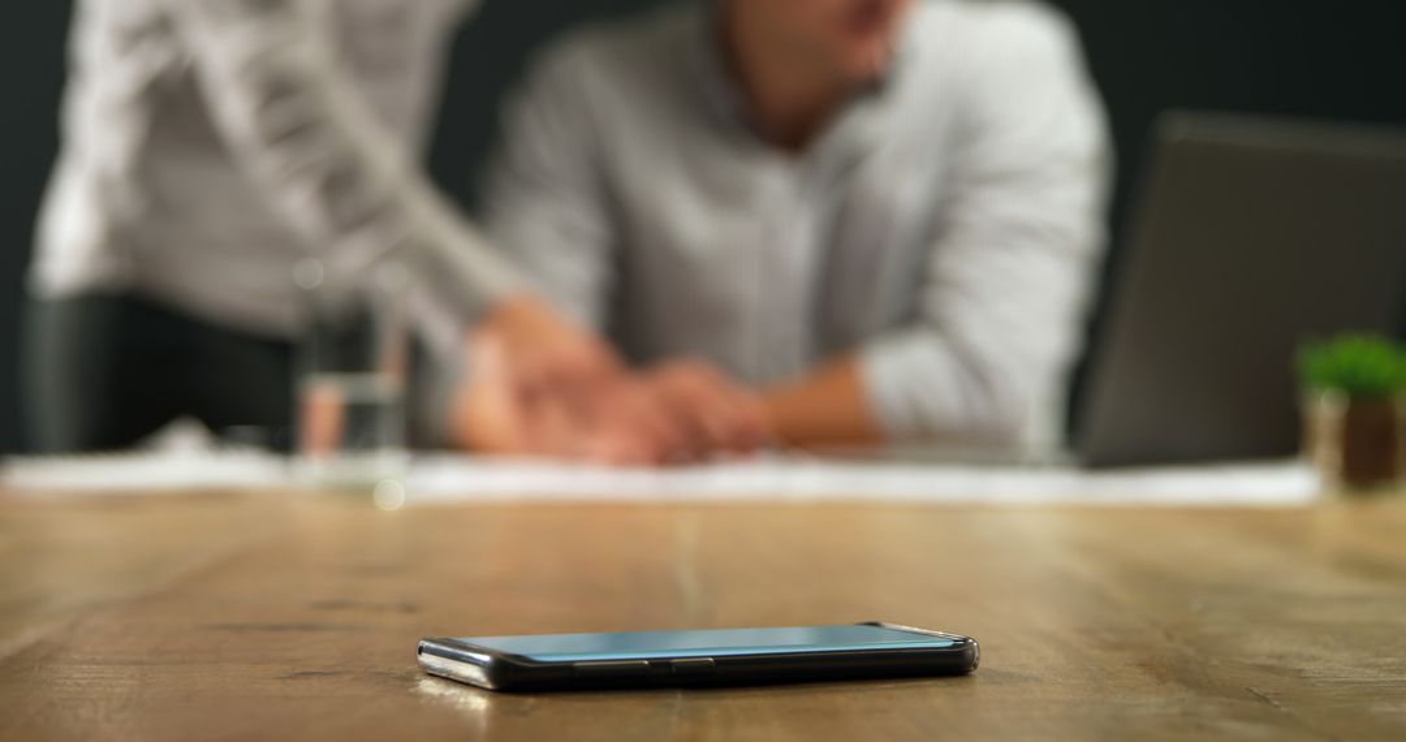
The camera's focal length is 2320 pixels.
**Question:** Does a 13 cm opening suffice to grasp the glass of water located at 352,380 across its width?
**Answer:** Yes.

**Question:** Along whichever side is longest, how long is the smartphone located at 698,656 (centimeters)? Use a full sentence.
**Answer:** The overall length of the smartphone located at 698,656 works out to 15.5 cm.

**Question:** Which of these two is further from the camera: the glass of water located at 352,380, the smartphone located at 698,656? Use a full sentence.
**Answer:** Of the glass of water located at 352,380 and the smartphone located at 698,656, the more distant from the viewpoint is the glass of water.

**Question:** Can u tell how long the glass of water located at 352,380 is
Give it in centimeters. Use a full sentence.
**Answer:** The estimate for the length of the glass of water located at 352,380 is 11.5 cm.

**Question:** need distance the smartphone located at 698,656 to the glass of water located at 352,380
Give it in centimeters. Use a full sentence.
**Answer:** From the smartphone located at 698,656 to the glass of water located at 352,380 it is 72.1 cm.

